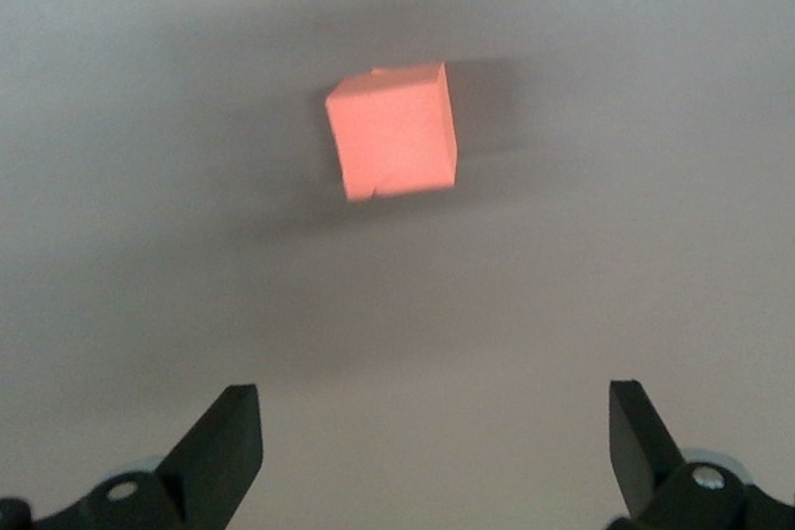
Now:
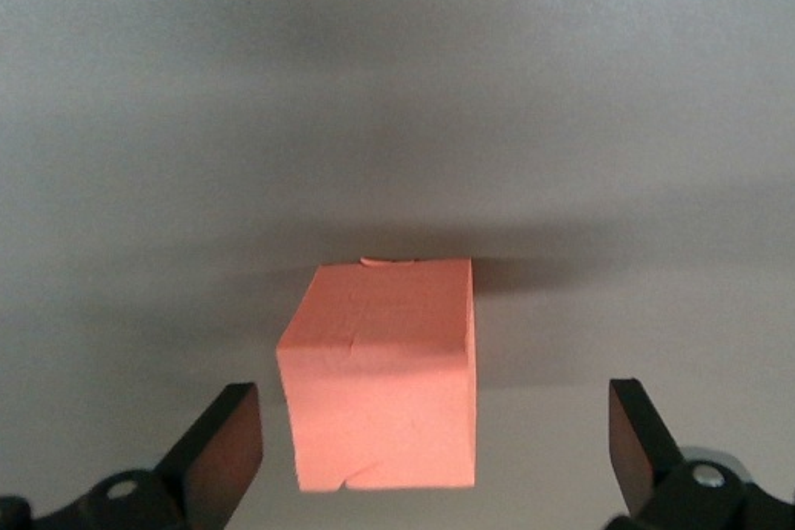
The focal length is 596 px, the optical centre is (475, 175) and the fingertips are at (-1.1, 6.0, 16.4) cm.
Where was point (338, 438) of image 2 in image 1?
[368, 158]
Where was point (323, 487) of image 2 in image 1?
[361, 195]
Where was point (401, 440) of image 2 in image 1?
[406, 154]
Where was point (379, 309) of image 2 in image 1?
[386, 83]
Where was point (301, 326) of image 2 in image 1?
[339, 93]
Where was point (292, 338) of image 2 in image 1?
[335, 96]
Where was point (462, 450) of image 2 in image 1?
[443, 156]
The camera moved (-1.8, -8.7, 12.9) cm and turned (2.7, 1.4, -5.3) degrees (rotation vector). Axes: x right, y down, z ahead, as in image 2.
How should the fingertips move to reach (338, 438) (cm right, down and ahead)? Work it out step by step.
Same point in image 1: (368, 158)
Lens distortion: small
Corrected for the turn = (368, 158) rotated by (-2.7, -1.4, 5.3) degrees = (354, 176)
Shift in y = 176 - 438 = -262 px
Pixels from centre = 176 - 175 = 1 px
Depth = (focal length * move down - pixels from centre * move ahead) / shift = (596 * (-8.7) - 1 * 12.9) / (-262) = (-5185.2 - 12.9) / (-262) = -5198.1 / (-262) = 19.8 cm
Right of the camera = (x - centre x) * depth / focal length = (338 - 475) * 19.8 / 596 = -4.6 cm
Down from the camera = (y - centre y) * depth / focal length = (438 - 175) * 19.8 / 596 = 8.7 cm
Offset = (right, down, depth) - fingertips = (-4.6, 8.7, 19.8) - (-1.1, 6.0, 16.4) = (-3.5, 2.7, 3.4) cm
Between the fingers? no
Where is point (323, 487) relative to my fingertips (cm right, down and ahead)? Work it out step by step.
Same point in image 1: (361, 195)
Lens distortion: small
Corrected for the turn = (361, 195) rotated by (-2.7, -1.4, 5.3) degrees = (343, 212)
Shift in y = 212 - 487 = -275 px
Pixels from centre = 212 - 175 = 37 px
Depth = (focal length * move down - pixels from centre * move ahead) / shift = (596 * (-8.7) - 37 * 12.9) / (-275) = (-5185.2 - 477.3) / (-275) = -5662.5 / (-275) = 20.6 cm
Right of the camera = (x - centre x) * depth / focal length = (323 - 475) * 20.6 / 596 = -5.3 cm
Down from the camera = (y - centre y) * depth / focal length = (487 - 175) * 20.6 / 596 = 10.8 cm
Offset = (right, down, depth) - fingertips = (-5.3, 10.8, 20.6) - (-1.1, 6.0, 16.4) = (-4.2, 4.8, 4.2) cm
Between the fingers? no
